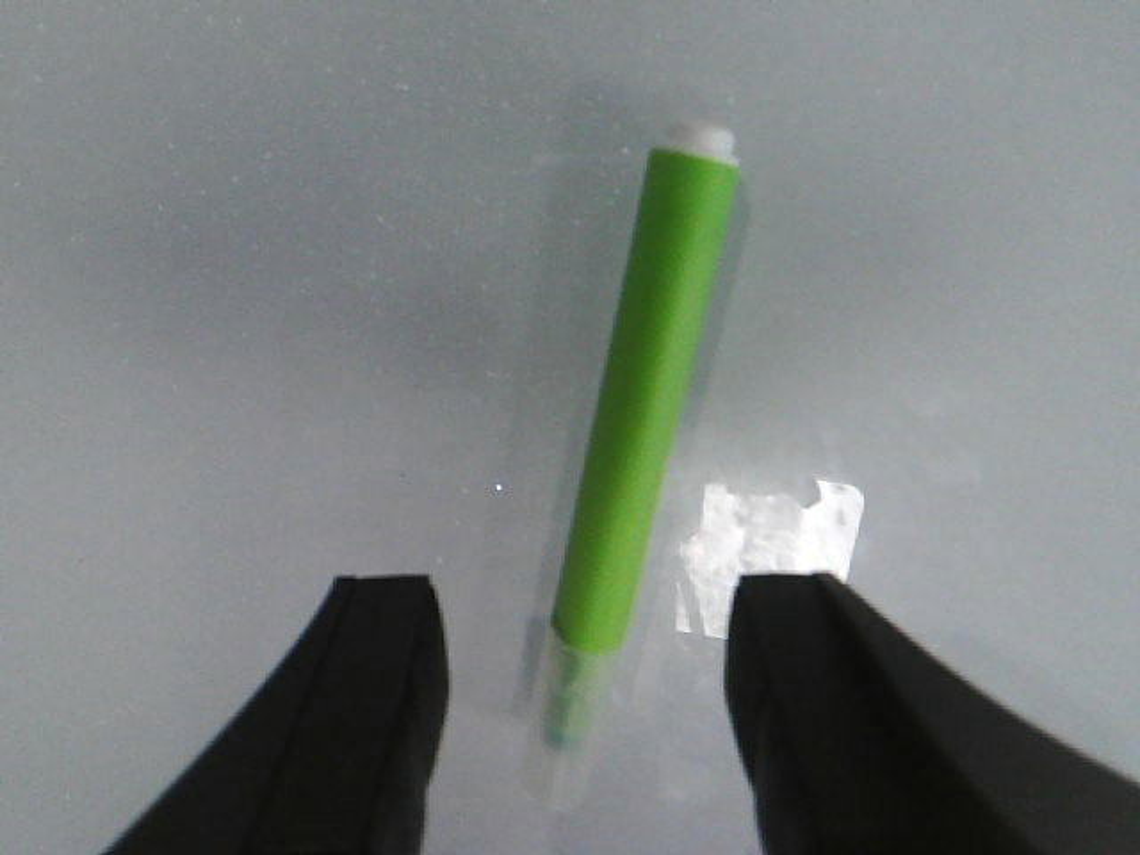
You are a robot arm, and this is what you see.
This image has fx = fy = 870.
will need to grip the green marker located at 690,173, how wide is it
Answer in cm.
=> 1.4 cm.
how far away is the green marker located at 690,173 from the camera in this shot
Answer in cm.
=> 14.4 cm.
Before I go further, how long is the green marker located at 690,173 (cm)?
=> 12.6 cm.
